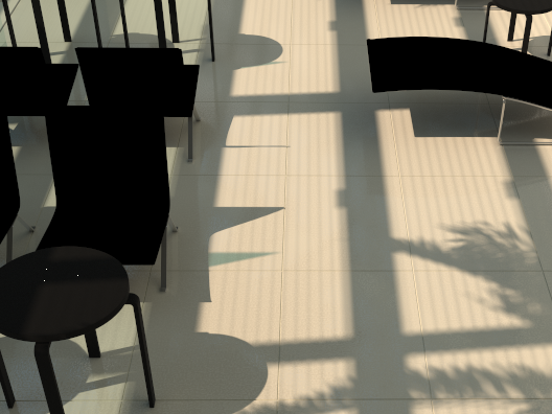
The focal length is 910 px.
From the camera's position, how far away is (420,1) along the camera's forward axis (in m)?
9.40

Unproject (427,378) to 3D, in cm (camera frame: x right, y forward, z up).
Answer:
(82, 487, -93)

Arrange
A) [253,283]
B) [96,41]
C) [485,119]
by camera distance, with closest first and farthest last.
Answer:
[253,283]
[485,119]
[96,41]

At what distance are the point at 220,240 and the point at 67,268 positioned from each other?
1636 millimetres

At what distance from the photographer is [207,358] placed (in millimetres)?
5057

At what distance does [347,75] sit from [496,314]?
3.28m

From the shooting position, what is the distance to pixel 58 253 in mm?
4600

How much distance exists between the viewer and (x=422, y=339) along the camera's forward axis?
5.15 m

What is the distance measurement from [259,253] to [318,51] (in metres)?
3.09

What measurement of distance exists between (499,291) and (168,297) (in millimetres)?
2011

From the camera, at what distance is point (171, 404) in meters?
4.76

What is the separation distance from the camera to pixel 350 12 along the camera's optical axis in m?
9.19

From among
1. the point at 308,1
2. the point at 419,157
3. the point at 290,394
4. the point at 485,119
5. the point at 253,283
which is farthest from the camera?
the point at 308,1

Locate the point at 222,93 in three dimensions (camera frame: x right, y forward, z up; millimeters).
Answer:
(-436, 7758, 920)

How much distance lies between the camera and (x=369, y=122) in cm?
730

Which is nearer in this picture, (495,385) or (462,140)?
(495,385)

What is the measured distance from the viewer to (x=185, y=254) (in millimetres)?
5882

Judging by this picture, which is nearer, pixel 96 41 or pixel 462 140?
pixel 462 140

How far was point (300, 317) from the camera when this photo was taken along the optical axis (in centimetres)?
533

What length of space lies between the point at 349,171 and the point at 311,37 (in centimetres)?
240

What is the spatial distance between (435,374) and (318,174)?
2194 mm

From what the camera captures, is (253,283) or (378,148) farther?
(378,148)

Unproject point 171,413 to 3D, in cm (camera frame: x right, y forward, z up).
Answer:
(-54, 470, -107)
